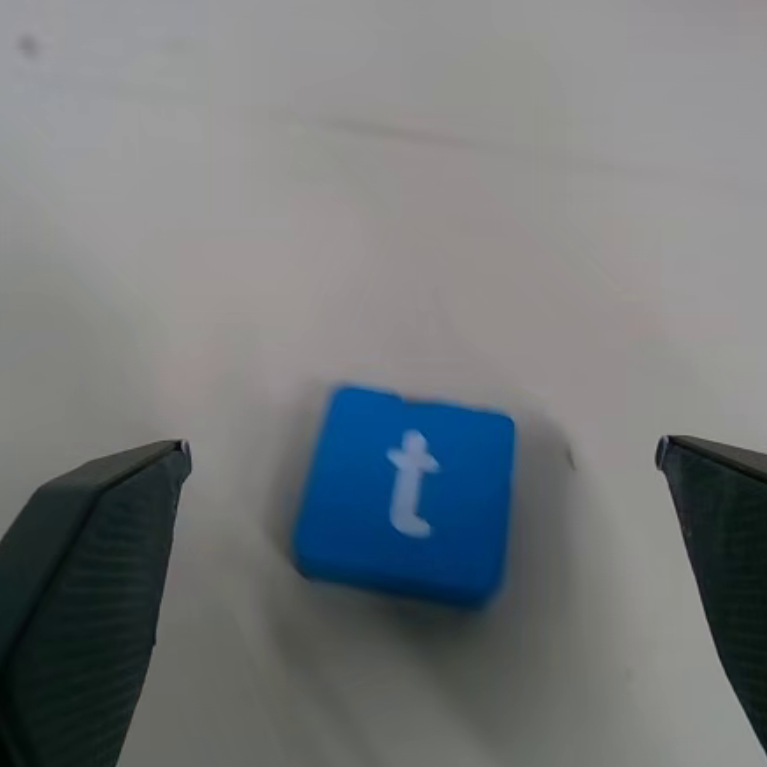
Looking at the picture, what's the actual width of the blue block located at <408, 492>?
approx. 3.1 cm

Camera distance of the blue block located at <408, 492>?
approx. 10.5 cm

